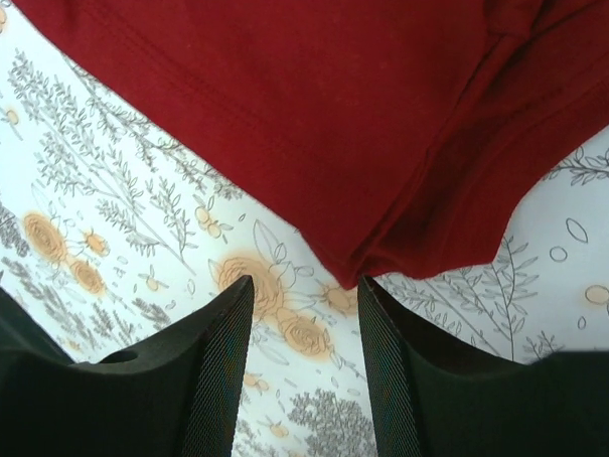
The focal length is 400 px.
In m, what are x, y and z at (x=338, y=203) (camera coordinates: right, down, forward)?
(0.013, -0.009, 0.152)

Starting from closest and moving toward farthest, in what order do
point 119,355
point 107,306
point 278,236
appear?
point 119,355 < point 278,236 < point 107,306

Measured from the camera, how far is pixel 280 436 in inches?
10.95

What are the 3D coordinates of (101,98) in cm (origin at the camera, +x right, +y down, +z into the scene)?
(-10.6, -6.8, 20.7)

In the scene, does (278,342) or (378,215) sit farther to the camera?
(278,342)

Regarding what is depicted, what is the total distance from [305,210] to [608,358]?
0.129m

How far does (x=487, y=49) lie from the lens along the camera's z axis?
12.1cm

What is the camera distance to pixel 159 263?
0.810 ft

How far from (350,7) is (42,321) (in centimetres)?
36.4

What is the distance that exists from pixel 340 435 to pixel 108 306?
19.0cm

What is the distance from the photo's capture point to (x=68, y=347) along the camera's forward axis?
0.349 metres

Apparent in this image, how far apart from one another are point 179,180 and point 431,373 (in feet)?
0.585

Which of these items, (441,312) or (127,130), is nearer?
(441,312)

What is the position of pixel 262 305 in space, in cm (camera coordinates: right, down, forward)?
(-2.4, 4.4, 22.7)

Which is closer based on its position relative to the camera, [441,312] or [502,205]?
[502,205]

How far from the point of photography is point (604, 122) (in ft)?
0.405

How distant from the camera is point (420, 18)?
12.3cm

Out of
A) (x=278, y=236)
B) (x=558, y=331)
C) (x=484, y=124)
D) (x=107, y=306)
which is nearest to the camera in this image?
(x=484, y=124)

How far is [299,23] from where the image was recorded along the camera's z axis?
0.137 m

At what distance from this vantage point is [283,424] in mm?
270

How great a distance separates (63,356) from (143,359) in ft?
1.187

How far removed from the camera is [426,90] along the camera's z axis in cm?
12.8

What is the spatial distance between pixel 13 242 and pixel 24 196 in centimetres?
5.7
